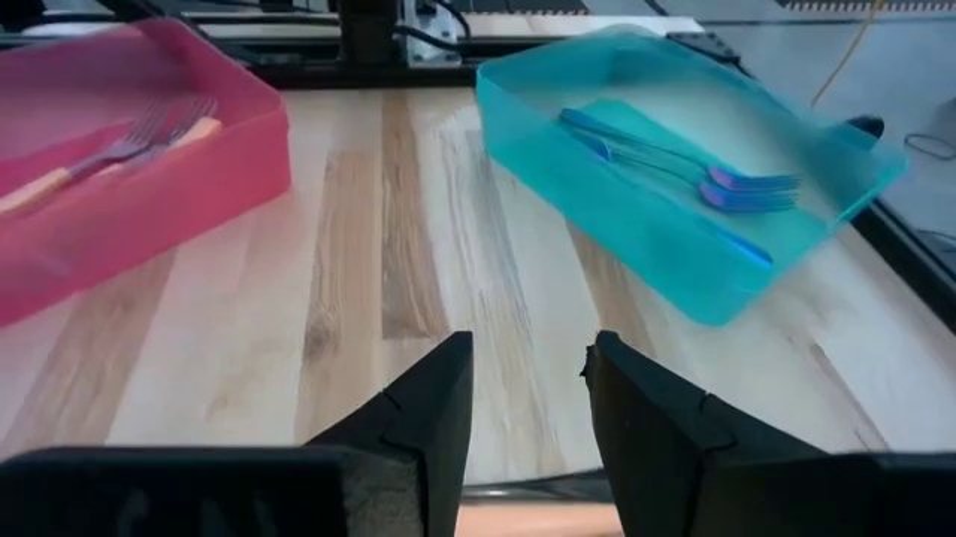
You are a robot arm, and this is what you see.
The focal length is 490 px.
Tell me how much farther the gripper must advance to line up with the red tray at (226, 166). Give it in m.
0.218
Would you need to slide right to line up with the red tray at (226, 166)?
No.
